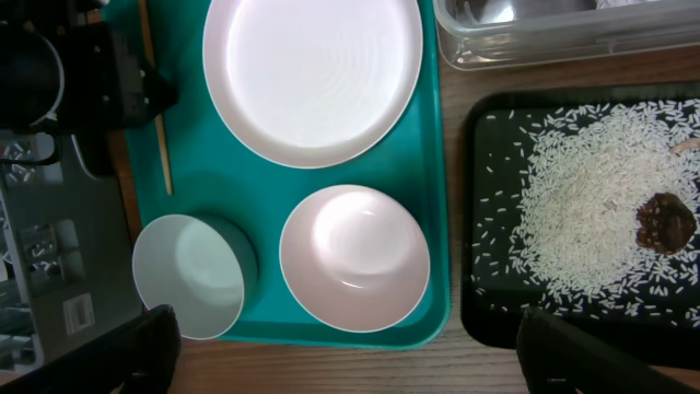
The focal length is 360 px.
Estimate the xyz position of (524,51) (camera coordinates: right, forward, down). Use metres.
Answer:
(0.129, 0.256, -0.104)

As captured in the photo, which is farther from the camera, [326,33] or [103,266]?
[103,266]

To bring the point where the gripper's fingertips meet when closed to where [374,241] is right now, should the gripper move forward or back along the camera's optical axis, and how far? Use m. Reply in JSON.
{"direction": "forward", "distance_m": 0.210}

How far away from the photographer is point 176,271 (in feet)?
1.207

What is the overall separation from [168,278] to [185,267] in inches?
0.72

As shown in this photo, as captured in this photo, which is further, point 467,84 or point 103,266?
point 103,266

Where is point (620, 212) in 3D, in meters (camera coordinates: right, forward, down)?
(0.197, 0.253, 0.012)

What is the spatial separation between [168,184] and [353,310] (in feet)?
0.737

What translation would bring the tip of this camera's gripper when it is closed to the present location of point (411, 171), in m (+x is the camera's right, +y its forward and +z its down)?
(0.054, 0.202, -0.055)

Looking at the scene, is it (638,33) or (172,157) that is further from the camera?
(172,157)

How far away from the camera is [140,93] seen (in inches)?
10.45

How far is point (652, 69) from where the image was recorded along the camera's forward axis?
243 millimetres

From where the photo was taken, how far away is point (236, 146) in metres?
0.335

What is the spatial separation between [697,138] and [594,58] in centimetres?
8.7

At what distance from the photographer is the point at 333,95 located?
0.299 m

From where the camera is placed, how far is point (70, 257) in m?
0.336

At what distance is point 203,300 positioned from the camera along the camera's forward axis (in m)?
0.365

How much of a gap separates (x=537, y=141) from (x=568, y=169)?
30mm

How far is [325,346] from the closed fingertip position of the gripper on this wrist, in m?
0.283

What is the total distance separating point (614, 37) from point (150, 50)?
0.387 metres

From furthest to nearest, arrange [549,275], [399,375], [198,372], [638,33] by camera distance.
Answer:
[198,372] > [399,375] > [549,275] > [638,33]

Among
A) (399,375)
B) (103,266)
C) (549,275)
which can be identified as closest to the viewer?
(549,275)

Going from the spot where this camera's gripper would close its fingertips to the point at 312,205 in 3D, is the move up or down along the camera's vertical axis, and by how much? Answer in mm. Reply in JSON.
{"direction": "up", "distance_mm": 27}

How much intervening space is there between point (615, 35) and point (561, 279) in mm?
180

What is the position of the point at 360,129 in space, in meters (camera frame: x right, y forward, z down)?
(0.011, 0.297, -0.055)

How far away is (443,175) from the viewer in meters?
0.278

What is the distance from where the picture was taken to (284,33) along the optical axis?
301mm
